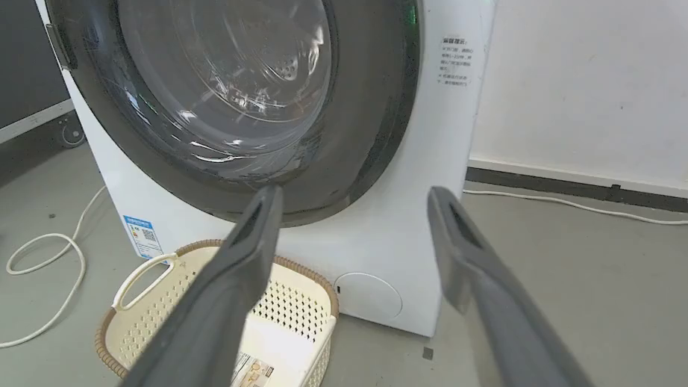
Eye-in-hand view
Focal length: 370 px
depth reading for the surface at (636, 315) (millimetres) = 654
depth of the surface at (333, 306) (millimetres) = 510
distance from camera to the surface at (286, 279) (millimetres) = 588
